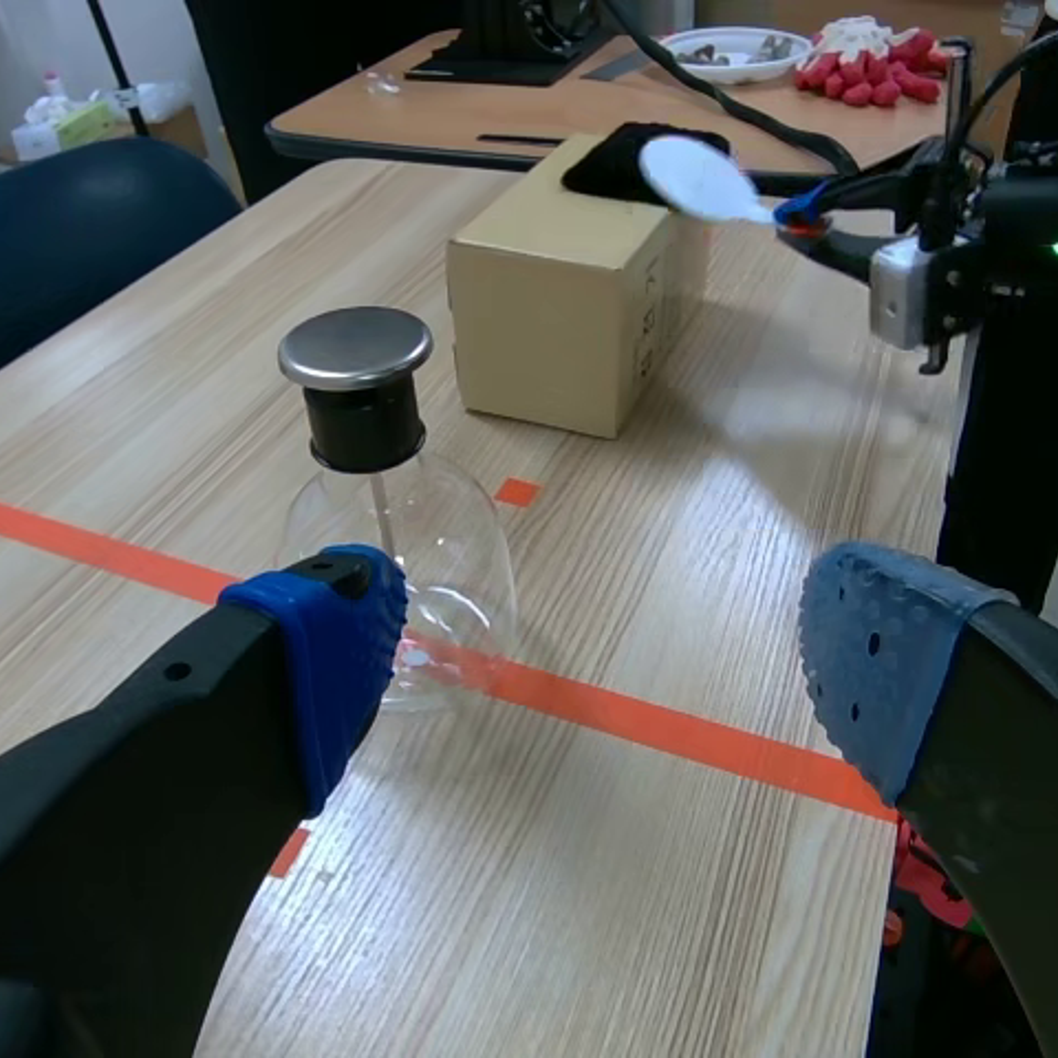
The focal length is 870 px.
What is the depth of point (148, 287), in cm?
65.8
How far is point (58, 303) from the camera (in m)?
0.646
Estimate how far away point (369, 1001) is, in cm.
27.6
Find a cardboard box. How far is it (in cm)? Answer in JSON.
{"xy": [574, 287], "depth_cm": 42.8}
